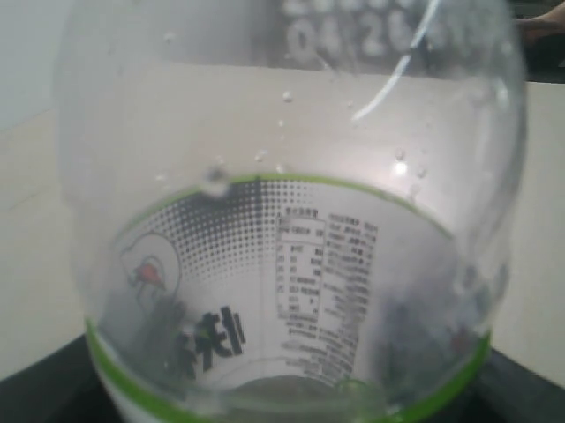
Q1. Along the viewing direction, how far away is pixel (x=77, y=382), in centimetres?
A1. about 6.7 centimetres

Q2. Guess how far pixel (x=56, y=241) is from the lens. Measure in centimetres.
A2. about 31.8 centimetres

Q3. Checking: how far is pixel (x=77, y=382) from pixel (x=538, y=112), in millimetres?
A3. about 584 millimetres

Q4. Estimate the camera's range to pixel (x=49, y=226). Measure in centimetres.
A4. about 33.5 centimetres

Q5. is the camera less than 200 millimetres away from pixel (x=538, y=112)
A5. no

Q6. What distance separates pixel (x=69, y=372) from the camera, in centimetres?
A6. about 6.9 centimetres

